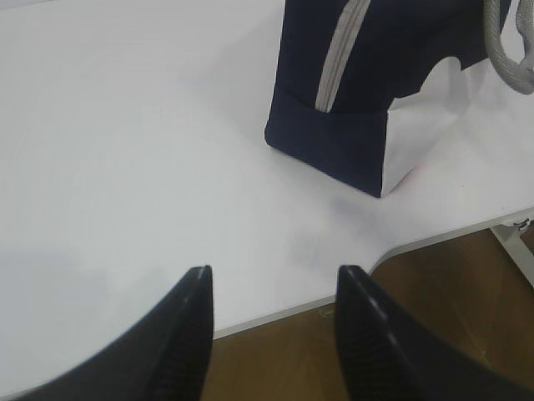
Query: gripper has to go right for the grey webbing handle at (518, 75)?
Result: yep
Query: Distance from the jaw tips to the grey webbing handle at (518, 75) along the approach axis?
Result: 22.6 centimeters.
